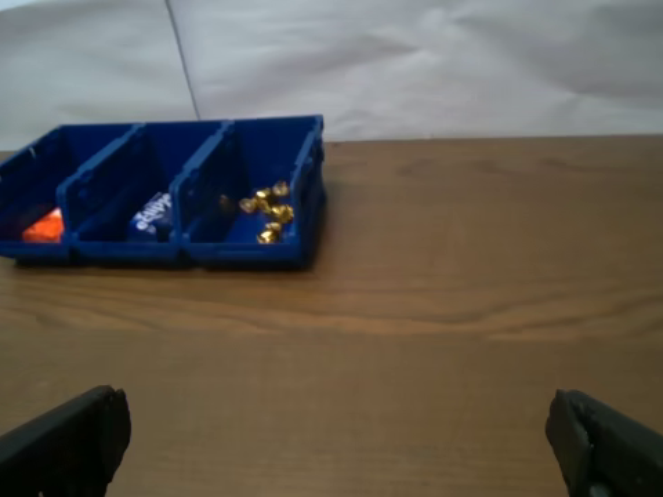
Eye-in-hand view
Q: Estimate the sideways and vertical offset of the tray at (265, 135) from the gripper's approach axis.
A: 86 mm left; 40 mm down.
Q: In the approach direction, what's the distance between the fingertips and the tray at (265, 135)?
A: Around 389 mm.
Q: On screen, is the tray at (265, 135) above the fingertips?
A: Yes.
